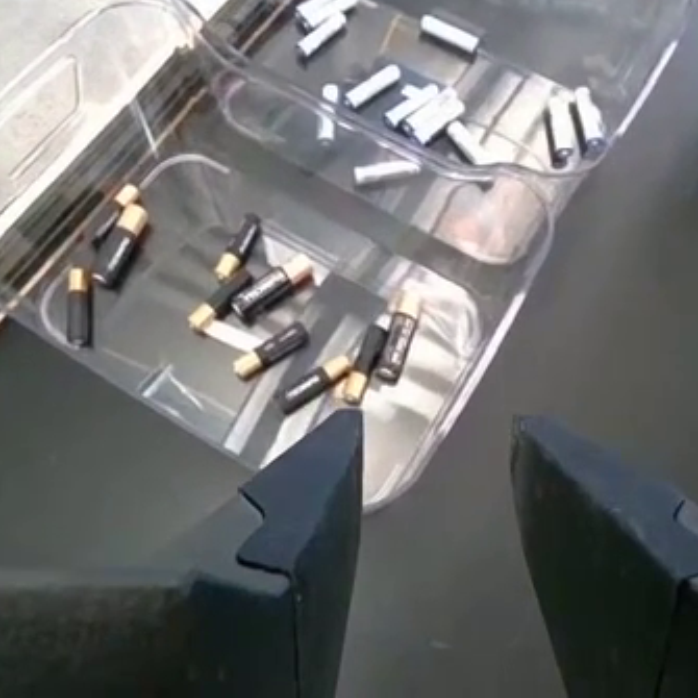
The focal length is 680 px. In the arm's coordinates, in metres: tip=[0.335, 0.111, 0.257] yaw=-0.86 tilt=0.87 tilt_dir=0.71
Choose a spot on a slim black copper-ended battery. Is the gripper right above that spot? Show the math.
Slim black copper-ended battery: pixel (123, 240)
Where the gripper would land: (397, 625)
Offset right in the image ≈ -0.155 m
Offset up in the image ≈ 0.200 m
Image right, in the arm's axes = (cos(yaw), sin(yaw)) = (cos(-0.86), sin(-0.86)) = (0.652, -0.758)
Image up, in the arm's axes = (-sin(yaw), cos(yaw)) = (0.758, 0.652)
Move = offset right × image right + offset up × image up = -0.155 × (0.652, -0.758) + 0.200 × (0.758, 0.652) = (0.051, 0.248) m
Goal = tip + move = (0.335, 0.111) + (0.051, 0.248) = (0.386, 0.359) m
Length of the move = √(0.051² + 0.248²) = 0.253 m
Lined up (within 0.02 m)? 0.253 ≥ 0.02, so no
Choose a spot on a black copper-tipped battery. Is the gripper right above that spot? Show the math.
Black copper-tipped battery: pixel (290, 340)
Where the gripper would land: (397, 625)
Offset right in the image ≈ -0.057 m
Offset up in the image ≈ 0.141 m
Image right, in the arm's axes = (cos(yaw), sin(yaw)) = (cos(-0.86), sin(-0.86)) = (0.652, -0.758)
Image up, in the arm's axes = (-sin(yaw), cos(yaw)) = (0.758, 0.652)
Move = offset right × image right + offset up × image up = -0.057 × (0.652, -0.758) + 0.141 × (0.758, 0.652) = (0.070, 0.135) m
Goal = tip + move = (0.335, 0.111) + (0.070, 0.135) = (0.405, 0.246) m
Length of the move = √(0.070² + 0.135²) = 0.152 m
Lined up (within 0.02 m)? 0.152 ≥ 0.02, so no
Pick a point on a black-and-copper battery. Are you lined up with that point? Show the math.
Black-and-copper battery: pixel (280, 282)
Where the gripper would land: (397, 625)
Offset right in the image ≈ -0.065 m
Offset up in the image ≈ 0.177 m
Image right, in the arm's axes = (cos(yaw), sin(yaw)) = (cos(-0.86), sin(-0.86)) = (0.652, -0.758)
Image up, in the arm's axes = (-sin(yaw), cos(yaw)) = (0.758, 0.652)
Move = offset right × image right + offset up × image up = -0.065 × (0.652, -0.758) + 0.177 × (0.758, 0.652) = (0.092, 0.165) m
Goal = tip + move = (0.335, 0.111) + (0.092, 0.165) = (0.427, 0.276) m
Length of the move = √(0.092² + 0.165²) = 0.189 m
Lined up (within 0.02 m)? 0.189 ≥ 0.02, so no
